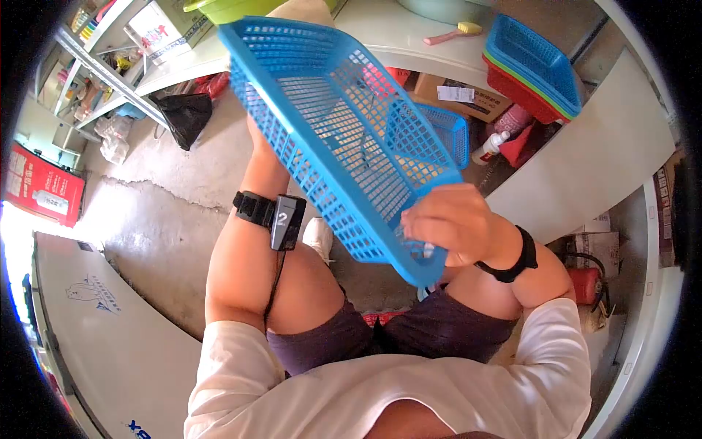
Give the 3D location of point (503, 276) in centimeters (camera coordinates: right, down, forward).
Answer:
(20.0, 7.9, 23.1)

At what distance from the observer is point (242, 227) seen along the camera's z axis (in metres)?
0.260

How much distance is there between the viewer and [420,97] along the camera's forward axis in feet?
2.247

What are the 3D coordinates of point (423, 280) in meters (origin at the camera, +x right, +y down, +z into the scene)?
(0.048, 0.041, 0.131)

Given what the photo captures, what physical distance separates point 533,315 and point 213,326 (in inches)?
18.09

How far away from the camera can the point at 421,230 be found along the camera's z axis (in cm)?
16.5

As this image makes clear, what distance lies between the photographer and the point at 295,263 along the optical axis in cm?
32.6

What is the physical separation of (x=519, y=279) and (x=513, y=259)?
9.7 centimetres

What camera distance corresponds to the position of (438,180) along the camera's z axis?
0.285 meters

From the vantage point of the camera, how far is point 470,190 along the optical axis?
190 millimetres

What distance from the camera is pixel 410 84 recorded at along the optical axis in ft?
2.190

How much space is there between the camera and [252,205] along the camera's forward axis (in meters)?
0.262

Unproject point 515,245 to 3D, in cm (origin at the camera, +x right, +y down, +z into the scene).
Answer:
(19.9, 3.6, 21.1)

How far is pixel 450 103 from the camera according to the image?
26.78 inches
